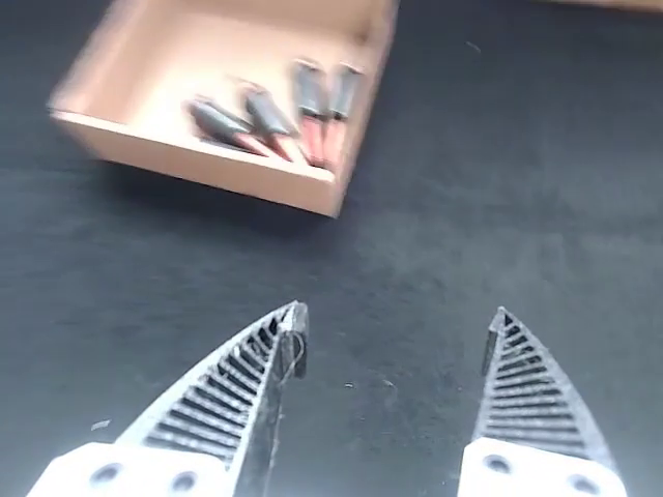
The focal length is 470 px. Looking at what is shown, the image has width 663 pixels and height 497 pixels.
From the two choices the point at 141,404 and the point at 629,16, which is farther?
the point at 629,16

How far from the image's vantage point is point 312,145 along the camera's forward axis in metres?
0.295

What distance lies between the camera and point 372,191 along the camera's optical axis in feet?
0.968

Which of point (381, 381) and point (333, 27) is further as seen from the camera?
point (333, 27)

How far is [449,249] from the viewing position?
27.5cm

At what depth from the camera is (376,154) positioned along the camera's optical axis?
307 mm

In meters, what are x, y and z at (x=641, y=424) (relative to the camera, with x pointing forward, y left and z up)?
(0.228, -0.153, -0.089)

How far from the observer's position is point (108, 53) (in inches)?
11.16

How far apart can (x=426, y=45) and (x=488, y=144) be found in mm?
98

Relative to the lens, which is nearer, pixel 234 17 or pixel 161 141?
pixel 161 141

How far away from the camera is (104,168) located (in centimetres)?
30.8

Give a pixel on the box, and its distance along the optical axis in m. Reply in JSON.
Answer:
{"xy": [198, 155], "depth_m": 0.264}

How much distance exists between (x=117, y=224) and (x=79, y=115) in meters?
0.066

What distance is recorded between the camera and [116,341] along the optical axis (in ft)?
0.851

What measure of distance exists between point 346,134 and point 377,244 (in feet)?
0.223

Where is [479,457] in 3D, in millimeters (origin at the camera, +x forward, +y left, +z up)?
(78, -25, -36)

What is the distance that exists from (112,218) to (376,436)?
0.659 feet

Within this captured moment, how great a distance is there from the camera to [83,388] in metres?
0.248
